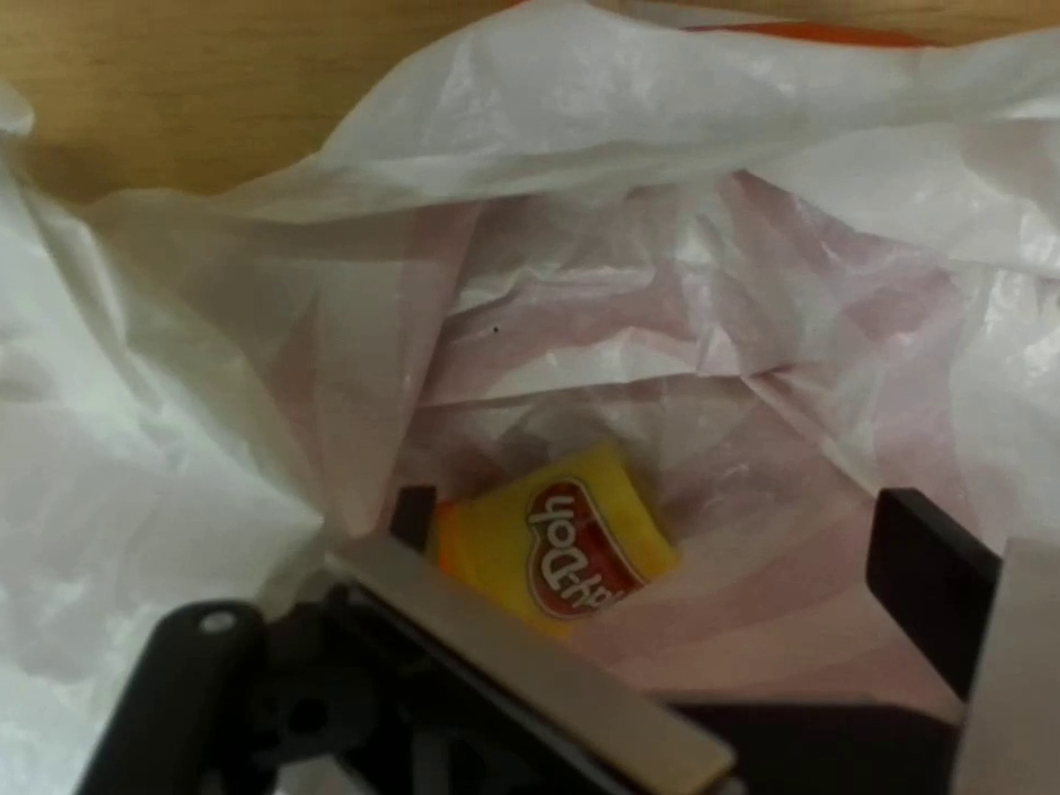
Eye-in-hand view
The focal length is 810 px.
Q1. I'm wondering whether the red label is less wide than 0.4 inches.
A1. No.

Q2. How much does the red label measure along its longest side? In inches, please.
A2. 1.3

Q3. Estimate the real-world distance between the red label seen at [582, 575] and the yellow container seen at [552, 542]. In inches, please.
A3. 0.4

